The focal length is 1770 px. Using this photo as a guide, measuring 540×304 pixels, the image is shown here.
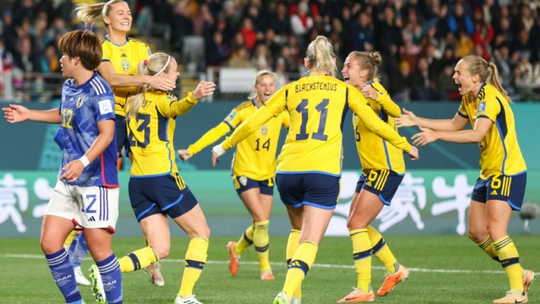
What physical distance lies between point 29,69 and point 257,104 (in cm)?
1549

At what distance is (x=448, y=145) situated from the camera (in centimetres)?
3541

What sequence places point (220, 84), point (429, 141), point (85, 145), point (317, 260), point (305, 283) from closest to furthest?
point (85, 145) < point (429, 141) < point (305, 283) < point (317, 260) < point (220, 84)

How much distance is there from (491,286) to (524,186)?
2101 mm

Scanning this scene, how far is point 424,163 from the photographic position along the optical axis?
35312mm

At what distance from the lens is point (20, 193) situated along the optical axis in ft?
94.4

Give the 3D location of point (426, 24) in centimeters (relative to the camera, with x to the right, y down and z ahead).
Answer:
(383, -312, 4328)

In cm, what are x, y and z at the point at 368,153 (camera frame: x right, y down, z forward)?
(93, 2, 1672)

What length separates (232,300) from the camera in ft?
52.3

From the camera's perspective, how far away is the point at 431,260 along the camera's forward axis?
22891 millimetres

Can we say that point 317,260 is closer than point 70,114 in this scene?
No

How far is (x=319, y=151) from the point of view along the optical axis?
13969mm

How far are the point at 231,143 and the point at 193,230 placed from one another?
0.79 meters

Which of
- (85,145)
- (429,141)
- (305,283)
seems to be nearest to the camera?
(85,145)

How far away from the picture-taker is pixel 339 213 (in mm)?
29328

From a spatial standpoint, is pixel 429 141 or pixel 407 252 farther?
pixel 407 252

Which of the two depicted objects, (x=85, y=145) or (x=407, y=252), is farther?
(x=407, y=252)

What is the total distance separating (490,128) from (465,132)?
0.47m

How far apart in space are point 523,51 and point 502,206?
2561 centimetres

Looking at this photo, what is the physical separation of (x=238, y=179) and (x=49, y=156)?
13.2m

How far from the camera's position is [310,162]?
45.6 feet

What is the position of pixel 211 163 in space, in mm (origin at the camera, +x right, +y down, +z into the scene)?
(-1155, 225, 34719)

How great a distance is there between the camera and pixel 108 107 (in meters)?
12.4
